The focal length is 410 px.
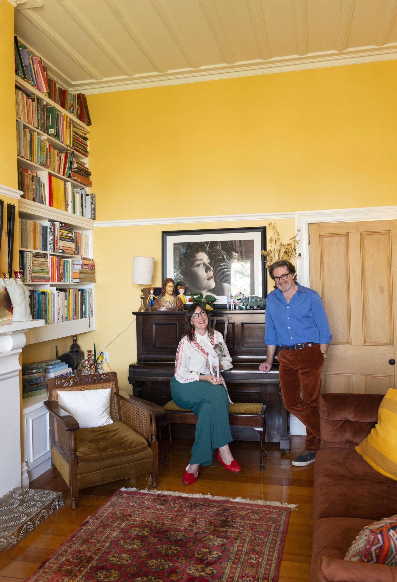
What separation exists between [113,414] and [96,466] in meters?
0.74

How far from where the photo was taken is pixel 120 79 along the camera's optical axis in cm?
462

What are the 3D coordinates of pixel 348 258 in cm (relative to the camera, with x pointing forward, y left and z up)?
(422, -153, 33)

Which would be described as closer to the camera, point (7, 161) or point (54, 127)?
point (7, 161)

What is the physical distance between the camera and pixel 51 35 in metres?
3.75

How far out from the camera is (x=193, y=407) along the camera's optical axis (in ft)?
11.5

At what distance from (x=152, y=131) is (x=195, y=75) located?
0.75 meters

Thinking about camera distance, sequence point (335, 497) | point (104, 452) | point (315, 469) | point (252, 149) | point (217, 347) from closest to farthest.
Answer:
point (335, 497)
point (315, 469)
point (104, 452)
point (217, 347)
point (252, 149)

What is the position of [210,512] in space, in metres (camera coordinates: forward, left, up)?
(2.82, -0.08, -1.50)

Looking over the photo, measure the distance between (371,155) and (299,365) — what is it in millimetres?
2252

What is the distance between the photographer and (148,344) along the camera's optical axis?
421cm

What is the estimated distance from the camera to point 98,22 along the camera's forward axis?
362cm

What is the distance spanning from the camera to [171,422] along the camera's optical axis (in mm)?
3744

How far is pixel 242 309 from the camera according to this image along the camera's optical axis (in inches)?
163

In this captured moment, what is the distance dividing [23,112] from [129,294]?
6.78 ft

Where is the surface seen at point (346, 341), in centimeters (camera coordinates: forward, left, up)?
(420, -150, -51)

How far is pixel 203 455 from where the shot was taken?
3.30 meters

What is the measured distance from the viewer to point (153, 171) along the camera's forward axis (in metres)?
4.68

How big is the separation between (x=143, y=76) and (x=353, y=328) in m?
3.51

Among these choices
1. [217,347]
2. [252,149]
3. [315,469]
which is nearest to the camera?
[315,469]

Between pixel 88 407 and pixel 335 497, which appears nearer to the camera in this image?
pixel 335 497

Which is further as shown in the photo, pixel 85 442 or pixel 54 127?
pixel 54 127

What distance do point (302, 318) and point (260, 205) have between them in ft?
4.59
